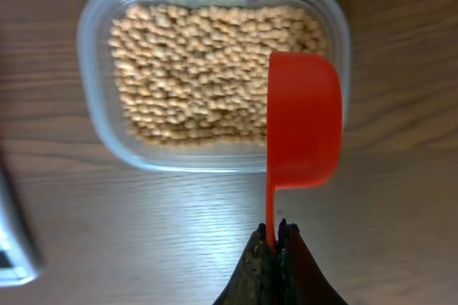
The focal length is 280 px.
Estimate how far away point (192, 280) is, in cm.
29.8
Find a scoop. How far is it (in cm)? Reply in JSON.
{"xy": [304, 91], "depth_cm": 9.1}
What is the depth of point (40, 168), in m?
0.252
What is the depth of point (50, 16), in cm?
21.3
